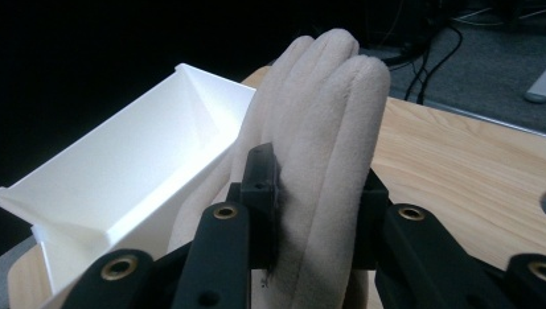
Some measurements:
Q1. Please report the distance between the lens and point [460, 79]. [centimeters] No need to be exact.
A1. Around 132 cm

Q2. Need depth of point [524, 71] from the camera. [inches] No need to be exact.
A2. Around 49 in

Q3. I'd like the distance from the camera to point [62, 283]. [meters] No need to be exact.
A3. Around 0.28 m

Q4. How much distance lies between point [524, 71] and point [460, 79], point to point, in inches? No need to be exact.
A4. Around 9 in

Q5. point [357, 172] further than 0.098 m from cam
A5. No

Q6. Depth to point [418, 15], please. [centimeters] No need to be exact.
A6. Around 135 cm

